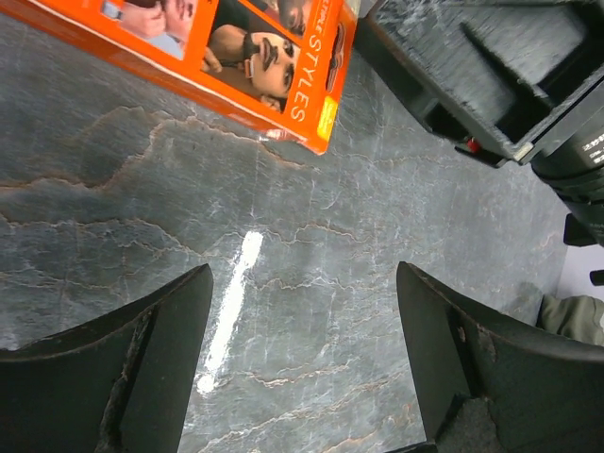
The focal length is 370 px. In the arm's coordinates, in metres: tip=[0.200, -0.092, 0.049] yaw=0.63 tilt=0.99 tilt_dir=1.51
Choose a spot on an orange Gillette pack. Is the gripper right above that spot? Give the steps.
Orange Gillette pack: pixel (262, 61)
Going straight down, the gripper lands at: (240, 254)
Error right in the image ≈ -0.005 m, ignoring height (the point only appears right of the landing spot because of the viewpoint)
Error up in the image ≈ 0.084 m
Image right, in the arm's axes = (cos(yaw), sin(yaw)) = (cos(0.63), sin(0.63)) = (0.808, 0.589)
Image up, in the arm's axes = (-sin(yaw), cos(yaw)) = (-0.589, 0.808)
Move = error right × image right + error up × image up = -0.005 × (0.808, 0.589) + 0.084 × (-0.589, 0.808) = (-0.054, 0.065) m
Goal = tip + move = (0.200, -0.092) + (-0.054, 0.065) = (0.146, -0.027) m
Distance to move = √((-0.054)² + 0.065²) = 0.085 m
Lined up (within 0.02 m)? 0.085 ≥ 0.02, so no
